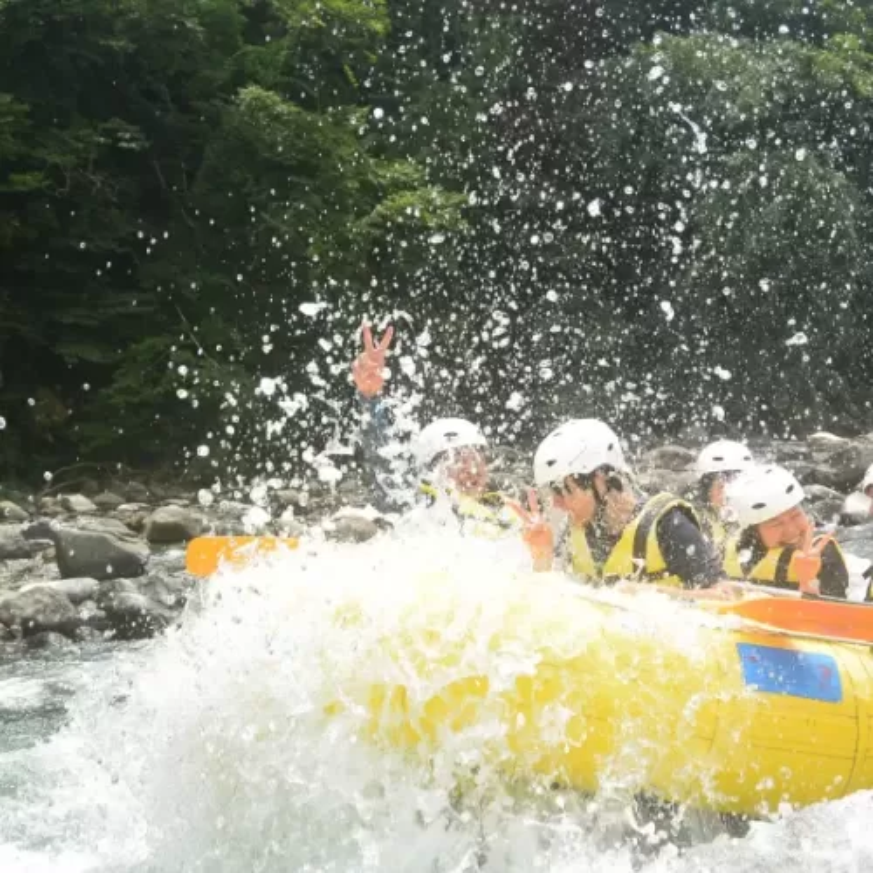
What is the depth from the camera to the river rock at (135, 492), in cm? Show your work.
Edge pixels: (122, 492), (149, 492)
True size across the line of sight ~ 31.3 cm
Size in the image = 149 - 122 = 27 px
Focal length ~ 1290 px
Depth = focal length * true size / size in the image = 1290 * 31.3 / 27 = 1495.4 cm
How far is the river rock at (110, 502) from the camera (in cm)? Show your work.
Edge pixels: (92, 499), (125, 499)
True size across the line of sight ~ 36.4 cm
Size in the image = 125 - 92 = 33 px
Depth = focal length * true size / size in the image = 1290 * 36.4 / 33 = 1422.9 cm
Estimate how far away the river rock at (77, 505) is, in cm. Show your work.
Edge pixels: (62, 505), (96, 505)
True size across the line of sight ~ 36.8 cm
Size in the image = 96 - 62 = 34 px
Depth = focal length * true size / size in the image = 1290 * 36.8 / 34 = 1396.2 cm
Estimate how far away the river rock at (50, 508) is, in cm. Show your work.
Edge pixels: (38, 513), (67, 513)
True size across the line of sight ~ 31.7 cm
Size in the image = 67 - 38 = 29 px
Depth = focal length * true size / size in the image = 1290 * 31.7 / 29 = 1410.1 cm
